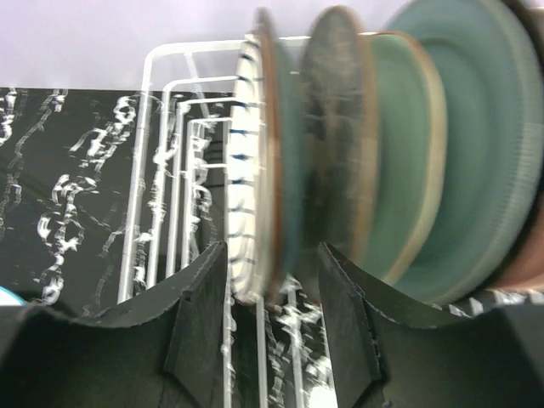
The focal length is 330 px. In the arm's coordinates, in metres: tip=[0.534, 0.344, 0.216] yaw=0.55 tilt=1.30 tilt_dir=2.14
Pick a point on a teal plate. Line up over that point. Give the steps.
Teal plate: at (478, 47)
Going straight down, the gripper lands at: (273, 263)
Error right in the image ~ 0.112 m
Error up in the image ~ 0.107 m
Image right, in the arm's axes = (cos(yaw), sin(yaw)) = (cos(0.55), sin(0.55)) = (0.853, 0.523)
Image up, in the arm's axes = (-sin(yaw), cos(yaw)) = (-0.523, 0.853)
Move = error right * image right + error up * image up = 0.112 * (0.853, 0.523) + 0.107 * (-0.523, 0.853) = (0.040, 0.150) m
New position = tip + move = (0.534, 0.344) + (0.040, 0.150) = (0.574, 0.494) m
Distance to move = sqrt(0.040**2 + 0.150**2) = 0.155 m
Lined up before moving (within 0.02 m)? 0.155 >= 0.02, so no
